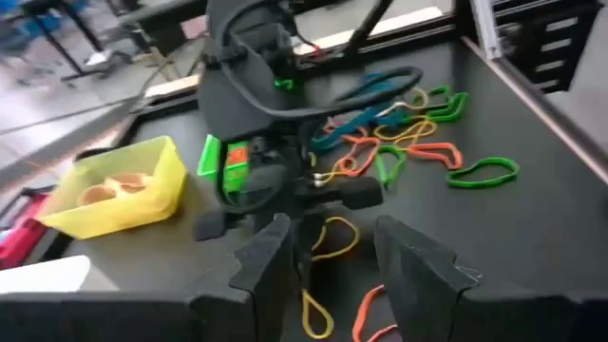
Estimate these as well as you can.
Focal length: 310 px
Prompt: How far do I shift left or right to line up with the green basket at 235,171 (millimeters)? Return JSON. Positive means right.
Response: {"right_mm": -107}

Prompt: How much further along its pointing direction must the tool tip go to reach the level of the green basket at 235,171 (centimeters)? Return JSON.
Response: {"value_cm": 29.2}

